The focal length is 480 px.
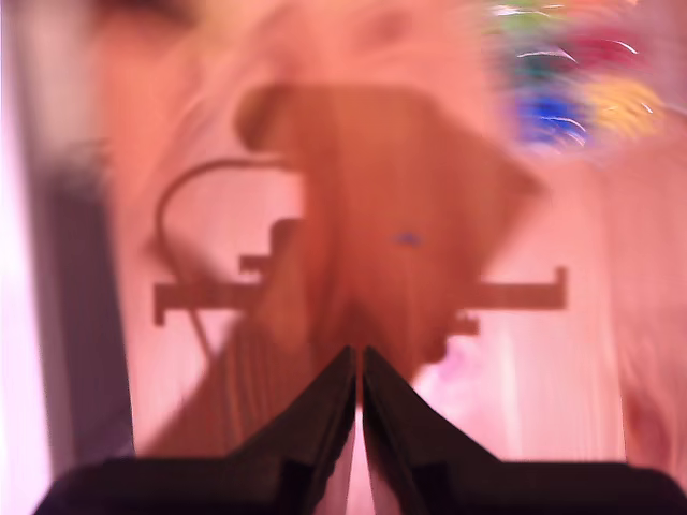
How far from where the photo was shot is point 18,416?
226mm

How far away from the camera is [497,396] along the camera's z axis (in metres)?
0.224

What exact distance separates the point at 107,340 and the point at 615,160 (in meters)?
0.251

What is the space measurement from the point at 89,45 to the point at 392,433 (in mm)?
237

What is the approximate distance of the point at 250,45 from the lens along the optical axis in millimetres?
230

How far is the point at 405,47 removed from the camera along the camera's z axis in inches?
8.98

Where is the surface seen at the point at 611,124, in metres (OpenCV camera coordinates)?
(0.115, -0.060, 0.216)

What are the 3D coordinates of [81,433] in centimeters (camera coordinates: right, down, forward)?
(-12.8, 8.2, 23.1)

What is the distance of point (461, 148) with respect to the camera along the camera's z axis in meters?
0.226

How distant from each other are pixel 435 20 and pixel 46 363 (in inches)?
9.52

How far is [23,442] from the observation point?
0.226 metres

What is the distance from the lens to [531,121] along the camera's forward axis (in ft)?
0.717

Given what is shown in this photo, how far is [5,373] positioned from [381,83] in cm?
22.2

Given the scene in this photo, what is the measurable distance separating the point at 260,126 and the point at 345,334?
0.106m

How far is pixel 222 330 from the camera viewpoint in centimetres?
22.8

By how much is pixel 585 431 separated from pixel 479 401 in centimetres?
4.9

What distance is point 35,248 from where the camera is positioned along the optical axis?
0.230 meters

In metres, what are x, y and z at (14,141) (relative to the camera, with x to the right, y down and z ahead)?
(-0.159, -0.056, 0.230)
